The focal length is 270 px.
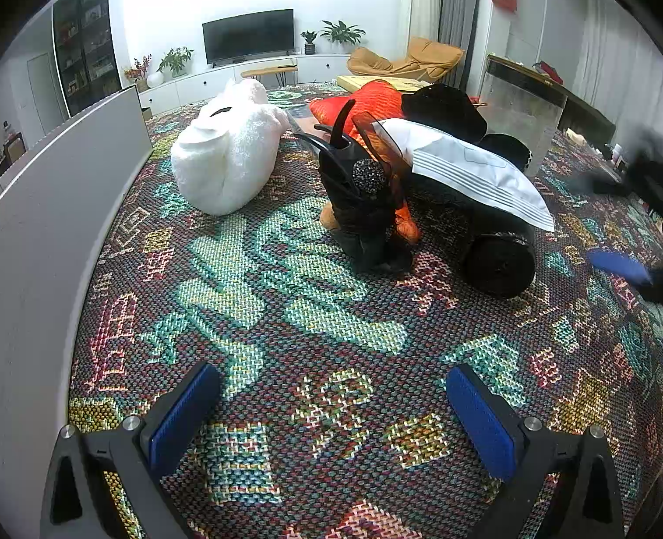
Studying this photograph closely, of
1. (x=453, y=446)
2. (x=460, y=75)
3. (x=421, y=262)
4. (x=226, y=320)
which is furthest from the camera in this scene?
(x=460, y=75)

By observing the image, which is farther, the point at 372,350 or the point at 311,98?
the point at 311,98

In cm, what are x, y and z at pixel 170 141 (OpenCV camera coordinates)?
(-21.4, -17.5, 28.6)

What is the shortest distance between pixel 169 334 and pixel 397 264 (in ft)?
0.410

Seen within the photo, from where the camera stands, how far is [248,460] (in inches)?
3.25

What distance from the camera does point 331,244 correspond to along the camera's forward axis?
0.158 m

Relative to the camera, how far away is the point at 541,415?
0.291 feet

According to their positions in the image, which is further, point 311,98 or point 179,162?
point 311,98

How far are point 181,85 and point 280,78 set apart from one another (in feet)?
3.280

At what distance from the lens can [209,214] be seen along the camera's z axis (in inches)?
6.60

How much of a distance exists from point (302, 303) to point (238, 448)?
75mm

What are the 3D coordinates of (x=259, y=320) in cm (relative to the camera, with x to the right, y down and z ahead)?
(-3.4, 2.4, 12.5)

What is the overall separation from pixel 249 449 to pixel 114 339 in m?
0.100

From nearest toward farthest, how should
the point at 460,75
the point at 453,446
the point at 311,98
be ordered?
the point at 453,446
the point at 311,98
the point at 460,75

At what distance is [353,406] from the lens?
10.0 cm

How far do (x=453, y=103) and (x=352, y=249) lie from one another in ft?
0.471

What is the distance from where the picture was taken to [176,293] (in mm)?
133

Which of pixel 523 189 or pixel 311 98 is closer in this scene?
pixel 523 189

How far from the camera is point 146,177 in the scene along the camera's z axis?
0.223 meters

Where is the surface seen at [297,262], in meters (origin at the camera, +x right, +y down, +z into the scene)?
(-0.018, -0.004, 0.149)

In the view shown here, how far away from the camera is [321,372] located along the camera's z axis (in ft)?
0.359

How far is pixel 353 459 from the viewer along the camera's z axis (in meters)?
0.085

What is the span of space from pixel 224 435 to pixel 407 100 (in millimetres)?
240
